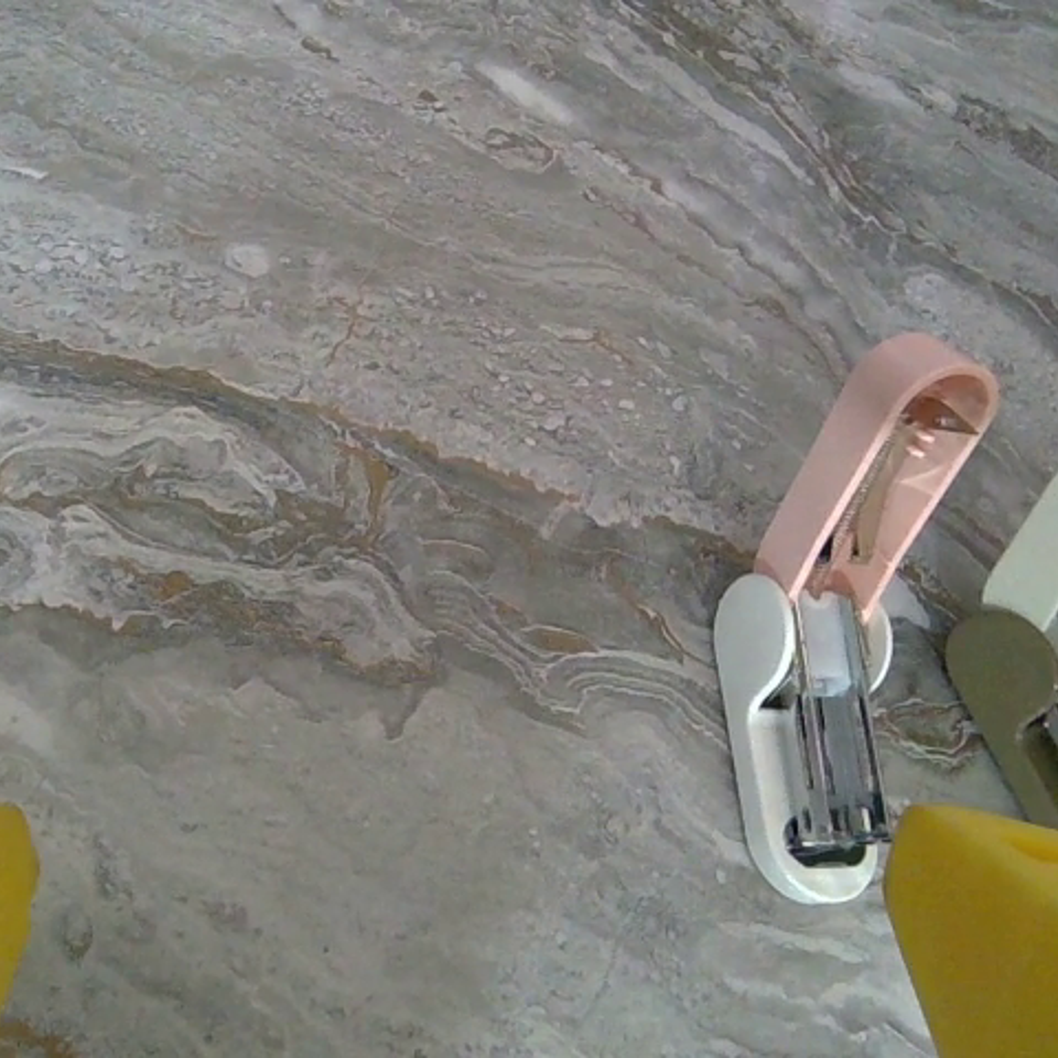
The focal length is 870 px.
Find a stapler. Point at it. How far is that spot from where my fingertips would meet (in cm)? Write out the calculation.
Where the fingertips would meet: at (459, 855), depth ≈ 9.3 cm
Stapler: at (801, 633), depth ≈ 17.8 cm
Ahead = object depth − fingertip depth = 17.8 − 9.3 = 8.5 cm
Right of the fingertips ≈ 7.2 cm
Down from the fingertips ≈ -1.4 cm
Distance = √(ahead² + right² + down²) = √(8.5² + 7.2² + (-1.4)²) = 11.2 cm
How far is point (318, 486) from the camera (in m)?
0.19
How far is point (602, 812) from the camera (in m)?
0.17
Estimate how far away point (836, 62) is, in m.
0.33
